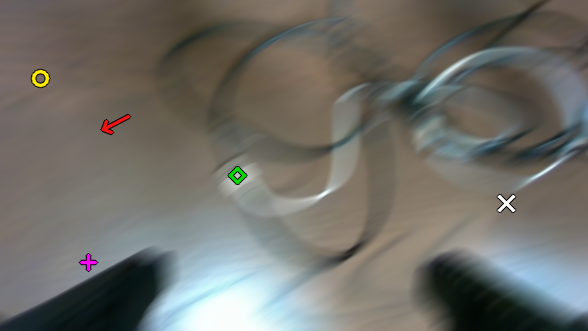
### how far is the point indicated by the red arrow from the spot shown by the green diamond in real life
~12.3 cm

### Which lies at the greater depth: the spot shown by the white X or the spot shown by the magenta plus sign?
the spot shown by the white X

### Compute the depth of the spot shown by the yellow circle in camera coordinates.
~24.5 cm

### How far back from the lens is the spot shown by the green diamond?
~29.5 cm

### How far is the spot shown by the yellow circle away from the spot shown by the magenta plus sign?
~15.8 cm

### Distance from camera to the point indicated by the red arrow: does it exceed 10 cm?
yes

